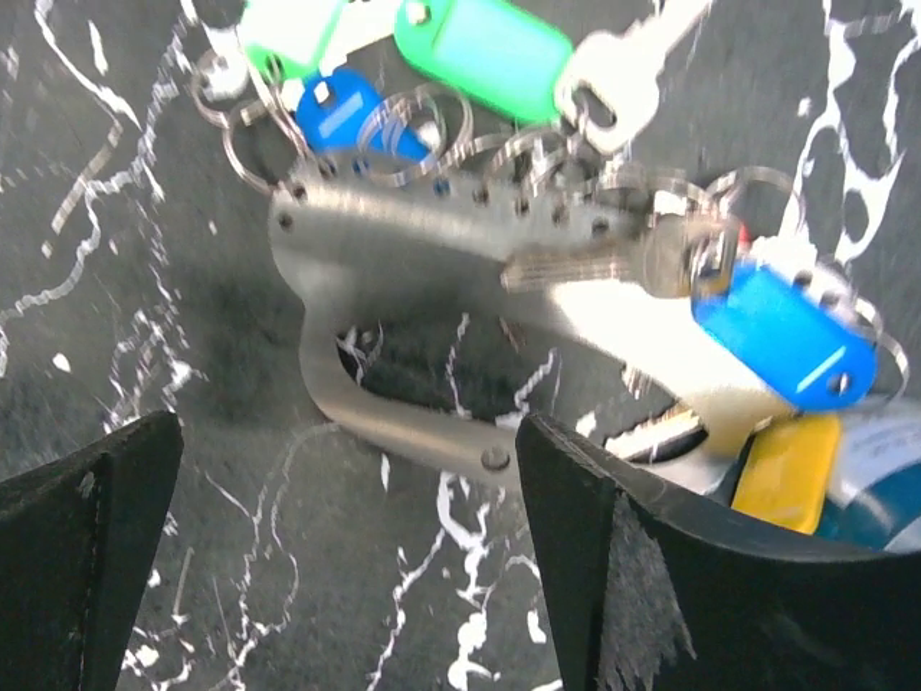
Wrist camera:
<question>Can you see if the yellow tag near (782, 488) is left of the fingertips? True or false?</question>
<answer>False</answer>
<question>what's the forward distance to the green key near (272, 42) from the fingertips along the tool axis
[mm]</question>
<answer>77 millimetres ahead.</answer>
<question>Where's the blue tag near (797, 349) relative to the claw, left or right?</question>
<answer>I'm going with right.</answer>
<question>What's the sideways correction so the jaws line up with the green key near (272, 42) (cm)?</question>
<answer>Close to 1.8 centimetres left.</answer>
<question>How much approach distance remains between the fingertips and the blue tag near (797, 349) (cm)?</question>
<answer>Still 1.3 centimetres.</answer>
